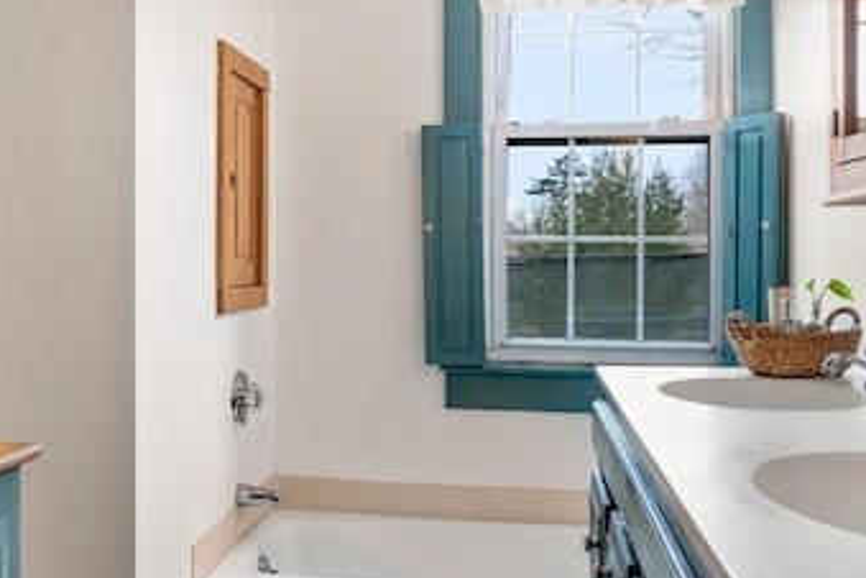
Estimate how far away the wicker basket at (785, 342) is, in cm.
189.5
